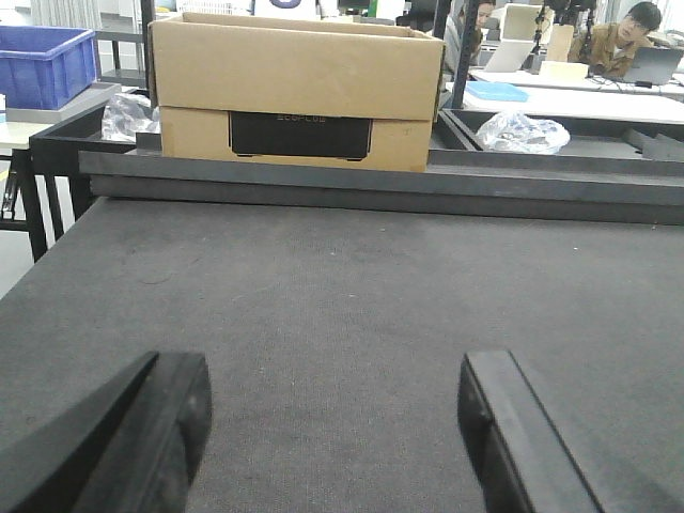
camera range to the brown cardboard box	33.6 in
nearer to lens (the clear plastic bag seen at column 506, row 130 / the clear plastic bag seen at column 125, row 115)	the clear plastic bag seen at column 125, row 115
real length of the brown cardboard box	18.0 in
